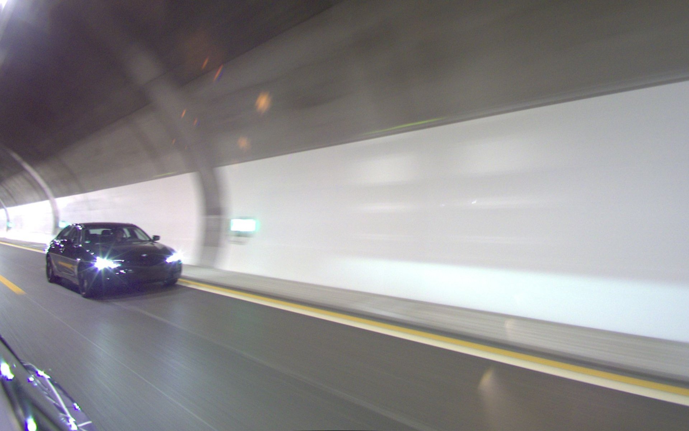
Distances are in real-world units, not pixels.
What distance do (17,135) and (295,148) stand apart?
1950 cm

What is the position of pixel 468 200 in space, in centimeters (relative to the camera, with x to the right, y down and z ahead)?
(218, -23, 604)

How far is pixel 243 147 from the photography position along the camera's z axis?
956cm

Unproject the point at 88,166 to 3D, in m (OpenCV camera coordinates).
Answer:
(-12.11, -2.23, 17.29)

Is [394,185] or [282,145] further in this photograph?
[282,145]

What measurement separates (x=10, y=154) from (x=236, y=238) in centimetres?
2233

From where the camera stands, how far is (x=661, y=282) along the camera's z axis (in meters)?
4.36

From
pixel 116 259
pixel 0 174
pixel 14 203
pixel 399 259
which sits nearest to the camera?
pixel 399 259

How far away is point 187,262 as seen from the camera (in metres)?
12.0

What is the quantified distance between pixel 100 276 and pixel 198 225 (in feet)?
12.4

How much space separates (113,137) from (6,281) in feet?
21.2

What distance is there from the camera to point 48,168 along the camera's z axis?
20837 millimetres

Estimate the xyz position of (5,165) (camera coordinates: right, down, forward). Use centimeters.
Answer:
(-2389, -341, 2567)

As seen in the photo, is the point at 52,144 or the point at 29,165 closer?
the point at 52,144

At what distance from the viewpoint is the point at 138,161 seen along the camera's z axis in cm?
1384

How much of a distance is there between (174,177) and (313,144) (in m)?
6.86

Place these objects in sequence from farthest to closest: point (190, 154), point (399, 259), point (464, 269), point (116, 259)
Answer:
point (190, 154), point (116, 259), point (399, 259), point (464, 269)

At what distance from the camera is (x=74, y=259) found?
26.7 feet

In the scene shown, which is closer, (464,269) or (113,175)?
(464,269)

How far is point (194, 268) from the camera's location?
36.2ft

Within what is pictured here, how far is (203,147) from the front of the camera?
1074 centimetres

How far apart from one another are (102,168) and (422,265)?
15975mm

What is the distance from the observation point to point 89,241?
30.5 feet
